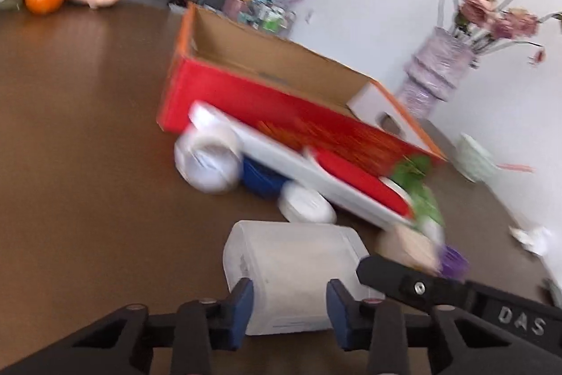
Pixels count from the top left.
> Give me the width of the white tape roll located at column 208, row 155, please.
~5.0 centimeters.
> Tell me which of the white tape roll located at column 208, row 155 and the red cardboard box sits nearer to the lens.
The white tape roll.
